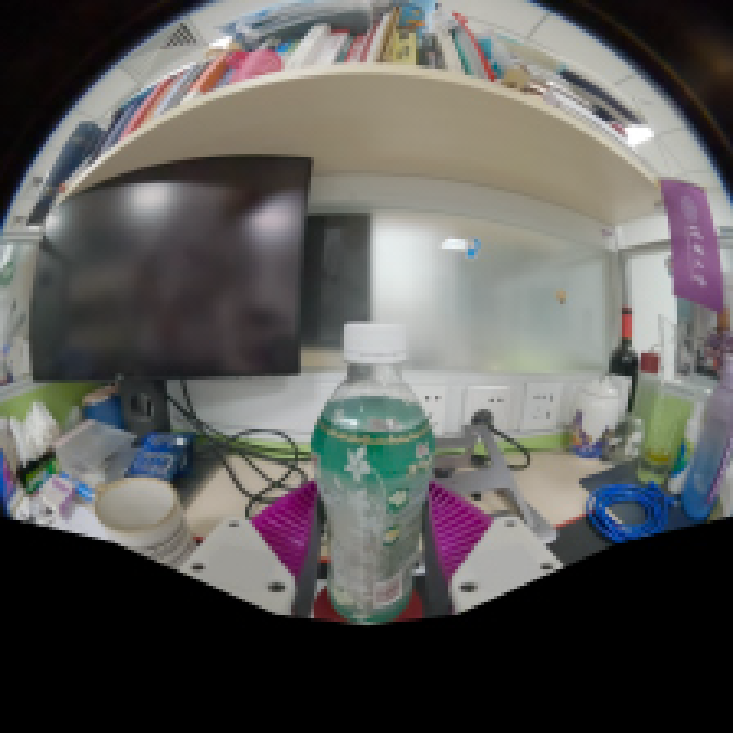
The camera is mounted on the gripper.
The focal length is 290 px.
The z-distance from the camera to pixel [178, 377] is 32.6 cm.
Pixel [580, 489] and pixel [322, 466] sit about 40.6 cm from each other.
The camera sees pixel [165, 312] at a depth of 30.3 cm.
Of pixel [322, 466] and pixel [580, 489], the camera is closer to pixel [322, 466].
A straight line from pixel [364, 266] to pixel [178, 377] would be 32.3 cm long.
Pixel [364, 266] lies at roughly 43.3 cm from the camera.
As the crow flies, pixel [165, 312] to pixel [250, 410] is 21.3 cm.
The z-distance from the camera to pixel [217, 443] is 40.5 cm.
